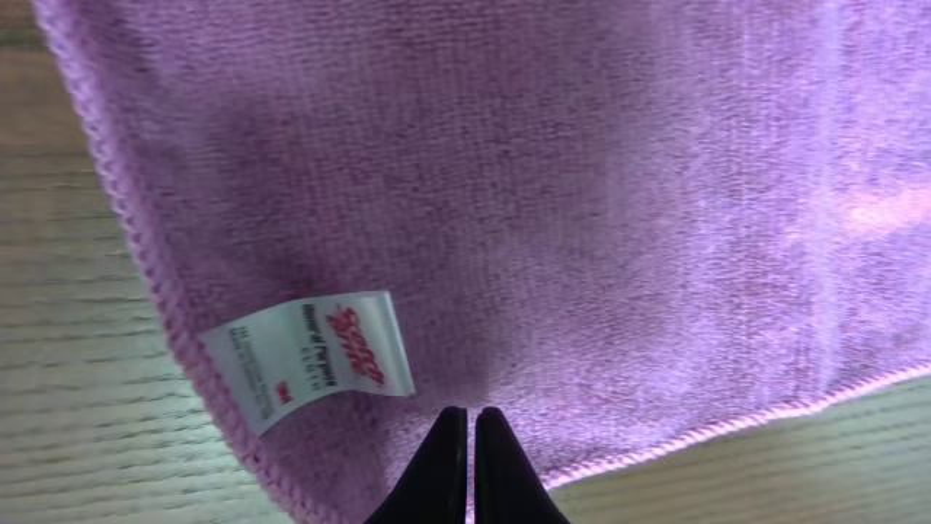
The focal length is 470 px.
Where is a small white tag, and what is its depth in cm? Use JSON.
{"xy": [312, 348], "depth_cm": 9.9}
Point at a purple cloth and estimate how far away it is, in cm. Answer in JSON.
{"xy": [616, 176], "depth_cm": 10.2}
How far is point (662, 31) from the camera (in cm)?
9.5
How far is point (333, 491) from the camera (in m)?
0.105
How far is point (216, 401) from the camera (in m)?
0.091
